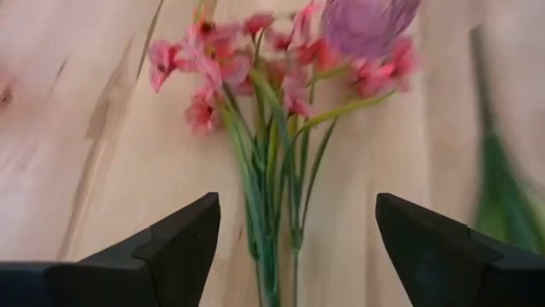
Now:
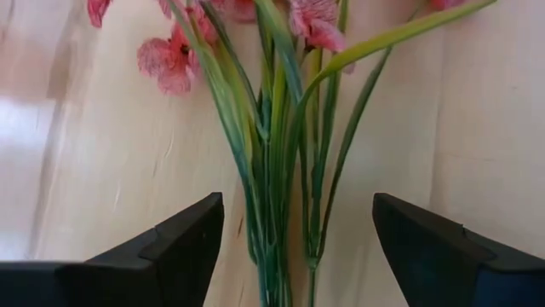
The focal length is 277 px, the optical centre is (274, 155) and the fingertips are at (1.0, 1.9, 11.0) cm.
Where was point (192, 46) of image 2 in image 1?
[213, 108]
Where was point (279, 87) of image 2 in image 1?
[272, 136]
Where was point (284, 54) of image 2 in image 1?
[277, 117]
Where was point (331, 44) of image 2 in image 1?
[305, 112]
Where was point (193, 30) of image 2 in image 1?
[216, 98]
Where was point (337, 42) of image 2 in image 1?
[309, 111]
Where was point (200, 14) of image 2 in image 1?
[219, 91]
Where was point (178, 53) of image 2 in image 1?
[205, 112]
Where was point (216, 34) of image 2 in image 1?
[229, 103]
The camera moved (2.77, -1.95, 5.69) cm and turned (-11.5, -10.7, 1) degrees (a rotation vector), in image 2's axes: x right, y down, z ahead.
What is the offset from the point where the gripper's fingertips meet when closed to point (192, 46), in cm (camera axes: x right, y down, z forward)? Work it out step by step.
Same point in image 1: (213, 108)
Lens distortion: small
With the camera's turn undone = (213, 108) rotated by (11.5, 10.7, -1) degrees = (263, 50)
Disparity in x = 263 - 192 = 71 px
Pixels from centre = 263 - 274 = -11 px
Depth = (focal length × move right - pixels from centre × move ahead) / disparity = (277 × 2.77 - (-11) × 5.69) / 71 = (767.29 - (-62.59)) / 71 = 829.88 / 71 = 11.7 cm
Right of the camera = (x - centre x) × depth / focal length = (192 - 274) × 11.7 / 277 = -3.5 cm
Down from the camera = (y - centre y) × depth / focal length = (46 - 155) × 11.7 / 277 = -4.6 cm
Offset = (right, down, depth) - fingertips = (-3.5, -4.6, 11.7) - (1.0, 1.9, 11.0) = (-4.5, -6.5, 0.7) cm
If I closed now, would that point be between the fingertips? no
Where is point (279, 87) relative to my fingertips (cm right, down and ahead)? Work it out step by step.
Same point in image 1: (272, 136)
Lens distortion: small
With the camera's turn undone = (272, 136) rotated by (11.5, 10.7, -1) degrees = (324, 77)
Disparity in x = 324 - 279 = 45 px
Pixels from centre = 324 - 274 = 50 px
Depth = (focal length × move right - pixels from centre × move ahead) / disparity = (277 × 2.77 - 50 × 5.69) / 45 = (767.29 - 284.5) / 45 = 482.79 / 45 = 10.7 cm
Right of the camera = (x - centre x) × depth / focal length = (279 - 274) × 10.7 / 277 = 0.2 cm
Down from the camera = (y - centre y) × depth / focal length = (87 - 155) × 10.7 / 277 = -2.6 cm
Offset = (right, down, depth) - fingertips = (0.2, -2.6, 10.7) - (1.0, 1.9, 11.0) = (-0.8, -4.5, -0.3) cm
If I closed now, would that point be between the fingertips? no
